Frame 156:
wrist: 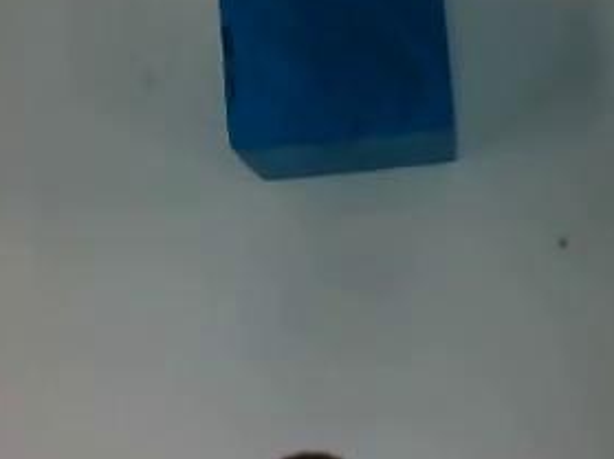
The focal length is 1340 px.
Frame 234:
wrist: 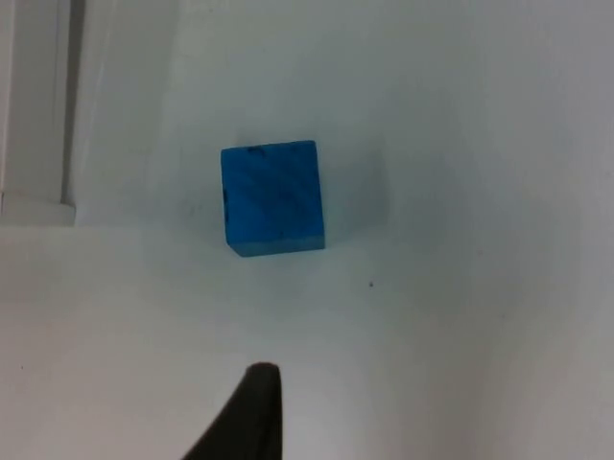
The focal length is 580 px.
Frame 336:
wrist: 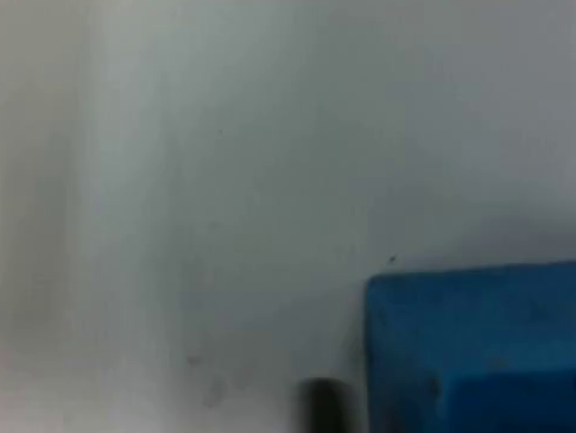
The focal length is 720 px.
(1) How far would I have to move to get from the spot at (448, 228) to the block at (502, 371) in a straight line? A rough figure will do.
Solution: About 5 cm.
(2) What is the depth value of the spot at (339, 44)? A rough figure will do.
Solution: About 12 cm.
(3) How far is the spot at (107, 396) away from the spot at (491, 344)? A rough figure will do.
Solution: About 7 cm.
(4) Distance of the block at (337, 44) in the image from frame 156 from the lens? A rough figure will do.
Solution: About 29 cm.
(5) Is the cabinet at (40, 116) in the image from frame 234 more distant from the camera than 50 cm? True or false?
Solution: False.
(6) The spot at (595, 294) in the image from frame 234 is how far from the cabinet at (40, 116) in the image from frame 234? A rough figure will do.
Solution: About 32 cm.
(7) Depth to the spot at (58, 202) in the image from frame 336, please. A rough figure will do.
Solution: About 12 cm.
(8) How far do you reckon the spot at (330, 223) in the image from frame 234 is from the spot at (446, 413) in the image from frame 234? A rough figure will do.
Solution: About 12 cm.
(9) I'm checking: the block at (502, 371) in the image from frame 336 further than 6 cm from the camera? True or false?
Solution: True.
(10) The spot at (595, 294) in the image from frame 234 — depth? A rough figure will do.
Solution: About 33 cm.
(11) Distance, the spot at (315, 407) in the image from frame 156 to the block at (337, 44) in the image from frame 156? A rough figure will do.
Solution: About 9 cm.
